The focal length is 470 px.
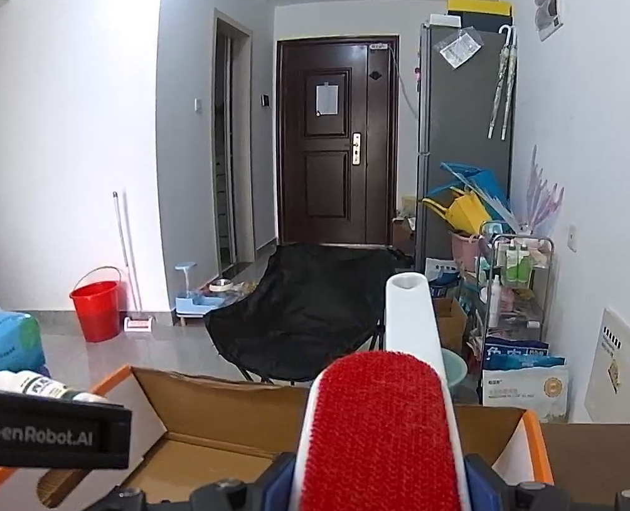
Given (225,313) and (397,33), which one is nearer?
(225,313)

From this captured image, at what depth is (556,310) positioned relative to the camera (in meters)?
1.578

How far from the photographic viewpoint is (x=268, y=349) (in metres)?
1.406

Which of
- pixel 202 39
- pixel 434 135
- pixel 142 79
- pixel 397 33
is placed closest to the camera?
pixel 142 79

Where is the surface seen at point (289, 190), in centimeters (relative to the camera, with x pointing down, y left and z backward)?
(-65.6, 26.0, -465.8)

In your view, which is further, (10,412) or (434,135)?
(434,135)

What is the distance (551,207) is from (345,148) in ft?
9.572

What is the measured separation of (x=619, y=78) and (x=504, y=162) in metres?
1.552

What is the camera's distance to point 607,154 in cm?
117.6

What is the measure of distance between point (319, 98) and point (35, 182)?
8.856ft

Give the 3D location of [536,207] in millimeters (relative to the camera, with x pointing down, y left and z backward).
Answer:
(-253, -984, -1953)

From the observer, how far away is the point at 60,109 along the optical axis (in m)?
2.546

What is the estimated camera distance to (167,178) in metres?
2.663

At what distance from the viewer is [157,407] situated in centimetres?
37.2

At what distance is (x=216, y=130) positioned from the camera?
3.426 m

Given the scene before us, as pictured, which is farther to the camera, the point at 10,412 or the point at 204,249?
the point at 204,249

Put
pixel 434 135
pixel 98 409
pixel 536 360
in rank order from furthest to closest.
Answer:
pixel 434 135, pixel 536 360, pixel 98 409

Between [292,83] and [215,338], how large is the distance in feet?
11.732

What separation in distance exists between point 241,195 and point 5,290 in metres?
2.076

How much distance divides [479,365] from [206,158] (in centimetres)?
233.2

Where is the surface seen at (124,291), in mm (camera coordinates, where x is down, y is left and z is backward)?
(175, 1186, -2738)

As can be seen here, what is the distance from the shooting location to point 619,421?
0.923 m

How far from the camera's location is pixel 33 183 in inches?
106.57
